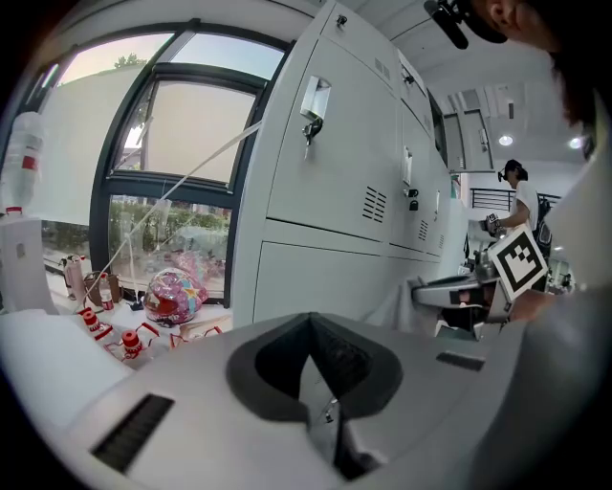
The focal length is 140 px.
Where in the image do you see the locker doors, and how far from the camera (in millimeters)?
(335, 163), 216 millimeters

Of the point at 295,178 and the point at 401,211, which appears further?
the point at 401,211

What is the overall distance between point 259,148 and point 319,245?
0.543 ft

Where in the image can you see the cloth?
[397, 300]

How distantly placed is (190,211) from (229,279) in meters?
0.49

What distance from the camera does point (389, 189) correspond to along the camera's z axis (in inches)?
11.47

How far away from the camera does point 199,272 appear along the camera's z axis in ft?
2.85

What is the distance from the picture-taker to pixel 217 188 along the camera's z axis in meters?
0.70

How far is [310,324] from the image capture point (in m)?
0.10

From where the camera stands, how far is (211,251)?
2.849 feet

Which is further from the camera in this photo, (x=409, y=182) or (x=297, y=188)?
(x=409, y=182)

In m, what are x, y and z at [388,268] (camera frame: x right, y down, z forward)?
(0.210, 0.063, 0.339)

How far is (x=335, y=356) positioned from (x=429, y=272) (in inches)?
27.66

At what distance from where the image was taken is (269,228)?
0.19 meters

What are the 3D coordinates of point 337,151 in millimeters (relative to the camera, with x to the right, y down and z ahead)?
(50, -155, 214)

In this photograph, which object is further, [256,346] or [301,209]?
[301,209]

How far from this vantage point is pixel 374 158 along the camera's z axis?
0.837 feet

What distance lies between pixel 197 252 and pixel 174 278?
0.34m

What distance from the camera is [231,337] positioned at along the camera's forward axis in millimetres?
67
